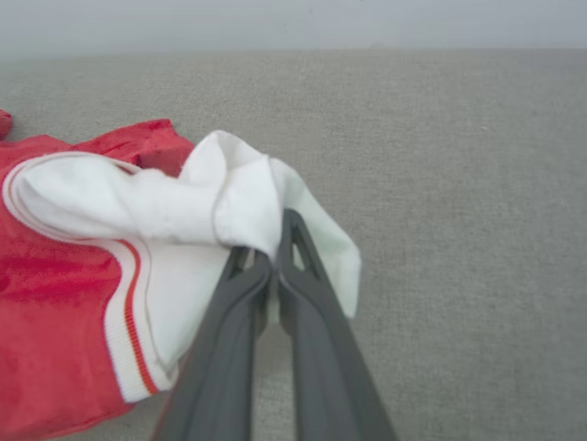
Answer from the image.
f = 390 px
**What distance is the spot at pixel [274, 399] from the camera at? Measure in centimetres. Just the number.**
19

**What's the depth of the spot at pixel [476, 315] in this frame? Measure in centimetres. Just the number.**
21

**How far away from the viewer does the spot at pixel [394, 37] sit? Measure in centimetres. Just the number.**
52

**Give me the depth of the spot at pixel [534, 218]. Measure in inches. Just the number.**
10

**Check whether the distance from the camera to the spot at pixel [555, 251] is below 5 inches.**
No.

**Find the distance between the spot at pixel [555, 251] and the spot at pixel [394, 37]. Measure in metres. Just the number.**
0.39

